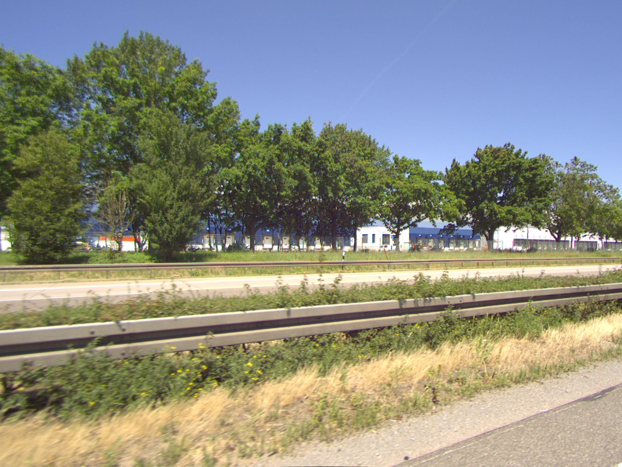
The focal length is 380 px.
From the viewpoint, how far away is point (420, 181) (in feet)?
146

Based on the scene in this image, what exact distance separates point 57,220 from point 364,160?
1107 inches

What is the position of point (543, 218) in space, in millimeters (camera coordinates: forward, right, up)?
(64793, 40469, 2431)

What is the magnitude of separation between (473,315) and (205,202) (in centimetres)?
2341

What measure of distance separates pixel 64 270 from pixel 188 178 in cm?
1542

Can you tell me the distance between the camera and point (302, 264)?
2794 centimetres

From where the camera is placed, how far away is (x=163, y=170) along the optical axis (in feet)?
80.8

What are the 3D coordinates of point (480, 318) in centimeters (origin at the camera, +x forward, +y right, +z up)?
(531, 240, -116)

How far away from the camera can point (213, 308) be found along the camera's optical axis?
3.62m

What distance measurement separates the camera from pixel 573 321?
6.01 meters

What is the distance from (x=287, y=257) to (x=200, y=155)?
29.4 ft

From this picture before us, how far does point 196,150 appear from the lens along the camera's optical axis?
26.0 meters

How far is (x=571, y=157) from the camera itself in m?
66.2

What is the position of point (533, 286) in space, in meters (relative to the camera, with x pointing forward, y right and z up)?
(5.86, 3.49, -0.80)

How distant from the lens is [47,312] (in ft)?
27.5

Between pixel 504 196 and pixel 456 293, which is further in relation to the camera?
pixel 504 196

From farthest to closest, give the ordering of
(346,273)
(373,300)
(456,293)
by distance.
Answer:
(346,273), (456,293), (373,300)

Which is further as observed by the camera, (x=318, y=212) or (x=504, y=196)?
(x=504, y=196)

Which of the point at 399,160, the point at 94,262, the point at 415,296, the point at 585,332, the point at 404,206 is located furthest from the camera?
the point at 399,160

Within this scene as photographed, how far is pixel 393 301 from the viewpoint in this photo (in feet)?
14.8

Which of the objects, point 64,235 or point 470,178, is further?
point 470,178

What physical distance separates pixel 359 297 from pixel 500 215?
55739 mm

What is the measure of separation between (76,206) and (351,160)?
25.5 meters
